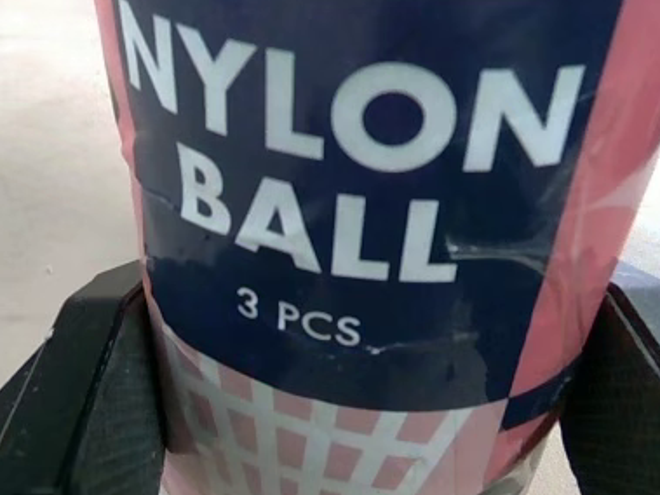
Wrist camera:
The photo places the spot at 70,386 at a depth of 6.4 centimetres.
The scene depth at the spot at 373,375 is 6.2 centimetres.
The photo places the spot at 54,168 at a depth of 18.5 centimetres.
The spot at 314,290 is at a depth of 5.8 centimetres.
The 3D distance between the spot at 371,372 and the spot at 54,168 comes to 15.0 centimetres.
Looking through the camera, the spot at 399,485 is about 7.1 centimetres away.
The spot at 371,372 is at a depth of 6.2 centimetres.
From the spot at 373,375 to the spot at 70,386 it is 2.8 centimetres.
